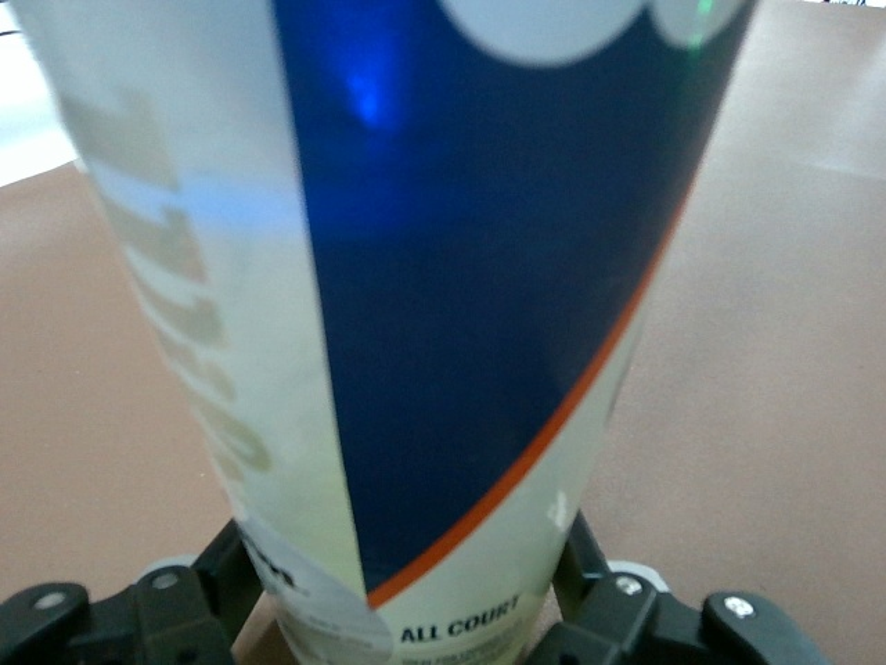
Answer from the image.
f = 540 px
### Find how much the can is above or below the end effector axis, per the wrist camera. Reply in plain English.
0.084 m up relative to the gripper axis.

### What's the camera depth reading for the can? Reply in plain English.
Depth: 0.052 m.

